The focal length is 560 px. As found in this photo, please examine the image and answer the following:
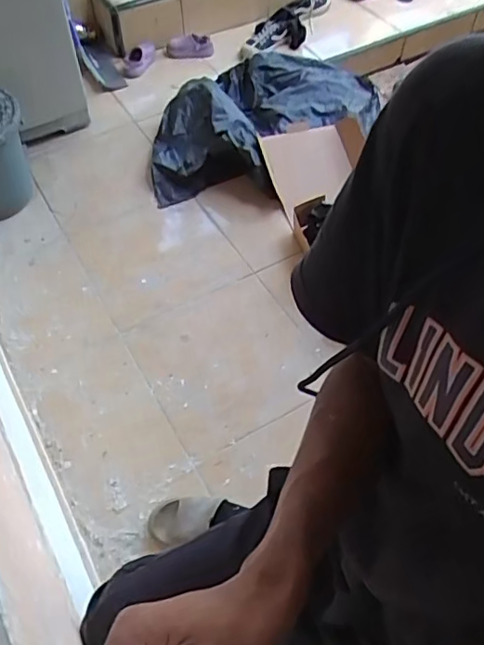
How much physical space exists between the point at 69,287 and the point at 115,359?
0.893 feet

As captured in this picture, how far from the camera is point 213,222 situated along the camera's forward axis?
1674 mm

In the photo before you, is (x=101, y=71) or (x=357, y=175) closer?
(x=357, y=175)

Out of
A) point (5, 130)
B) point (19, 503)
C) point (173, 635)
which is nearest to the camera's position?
point (173, 635)

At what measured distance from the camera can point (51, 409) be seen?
51.38 inches

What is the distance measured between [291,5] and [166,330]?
5.152 ft

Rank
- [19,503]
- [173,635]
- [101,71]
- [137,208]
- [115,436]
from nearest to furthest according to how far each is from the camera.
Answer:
[173,635], [19,503], [115,436], [137,208], [101,71]

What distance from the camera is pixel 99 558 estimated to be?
1120 millimetres

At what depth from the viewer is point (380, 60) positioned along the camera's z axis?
225.1 cm

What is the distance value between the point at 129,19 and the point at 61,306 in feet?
4.06

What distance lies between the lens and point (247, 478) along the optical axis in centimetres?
121.4

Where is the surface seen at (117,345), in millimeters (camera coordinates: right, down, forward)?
(-317, 59, 1426)

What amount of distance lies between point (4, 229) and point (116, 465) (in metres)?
0.80

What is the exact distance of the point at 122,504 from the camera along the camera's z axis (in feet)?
3.85

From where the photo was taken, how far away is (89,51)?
208.1 centimetres

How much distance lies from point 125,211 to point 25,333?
0.50 meters

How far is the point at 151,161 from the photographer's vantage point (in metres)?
1.75

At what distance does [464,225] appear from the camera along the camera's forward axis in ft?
0.96

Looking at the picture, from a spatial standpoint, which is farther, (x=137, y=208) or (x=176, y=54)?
(x=176, y=54)

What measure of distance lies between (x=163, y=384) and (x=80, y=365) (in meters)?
0.22

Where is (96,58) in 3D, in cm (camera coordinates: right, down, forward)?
(-54.4, -98.4, 206.6)

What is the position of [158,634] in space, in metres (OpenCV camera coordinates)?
(-0.043, 0.160, 0.290)

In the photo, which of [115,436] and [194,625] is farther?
[115,436]
